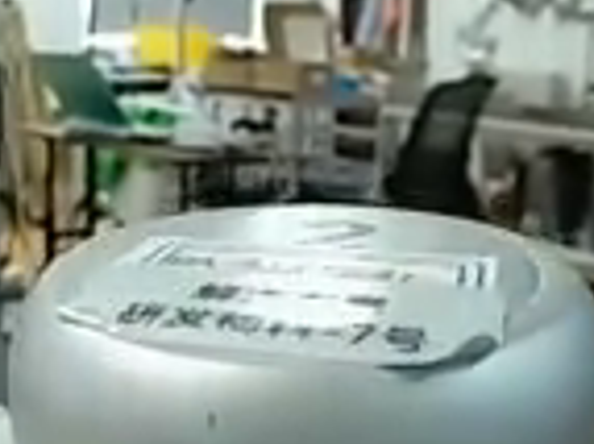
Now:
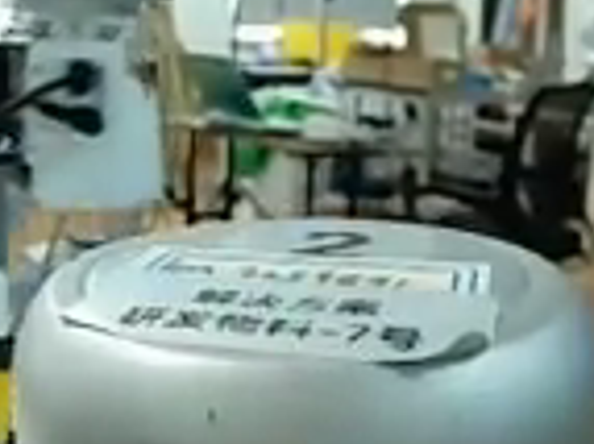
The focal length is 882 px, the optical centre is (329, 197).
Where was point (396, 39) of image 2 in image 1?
[255, 43]
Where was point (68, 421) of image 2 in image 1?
on the gripper
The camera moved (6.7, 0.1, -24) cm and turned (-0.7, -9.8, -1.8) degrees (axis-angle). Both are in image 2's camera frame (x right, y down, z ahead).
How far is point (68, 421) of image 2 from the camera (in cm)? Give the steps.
Match in image 1: it moves with the camera, so can't triangulate
Estimated depth ≈ 6.3 cm
